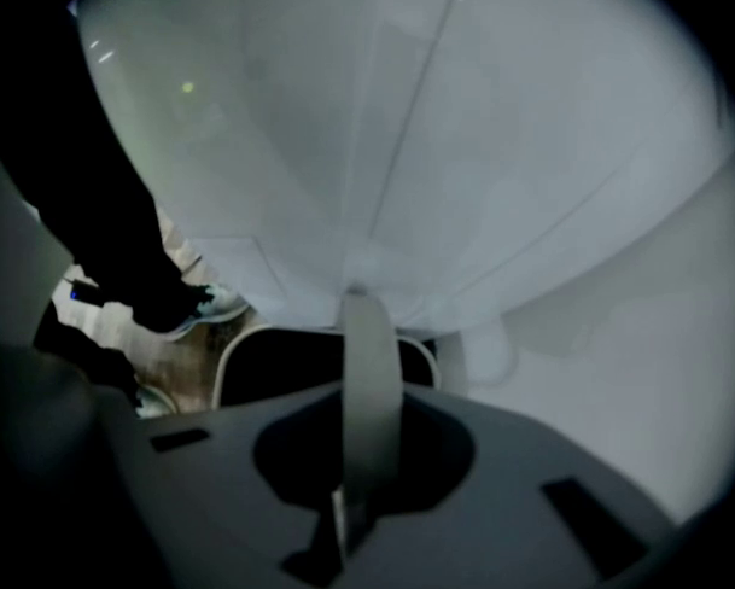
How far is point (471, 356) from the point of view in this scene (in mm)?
253

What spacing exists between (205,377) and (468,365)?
0.550m

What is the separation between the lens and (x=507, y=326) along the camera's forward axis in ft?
0.633

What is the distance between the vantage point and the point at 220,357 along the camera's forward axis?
13.70 inches

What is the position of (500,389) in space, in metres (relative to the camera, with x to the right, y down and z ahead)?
(0.174, 0.124, 0.193)

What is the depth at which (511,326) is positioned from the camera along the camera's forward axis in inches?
7.41

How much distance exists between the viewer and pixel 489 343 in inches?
8.69

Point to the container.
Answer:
(281, 372)

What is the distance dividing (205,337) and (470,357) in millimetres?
571

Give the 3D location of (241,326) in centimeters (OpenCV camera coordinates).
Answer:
(-30.2, 7.8, 38.5)

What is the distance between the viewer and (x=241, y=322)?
0.388 meters

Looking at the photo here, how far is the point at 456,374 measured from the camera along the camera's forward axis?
0.920 ft

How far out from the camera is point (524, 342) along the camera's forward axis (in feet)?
0.553
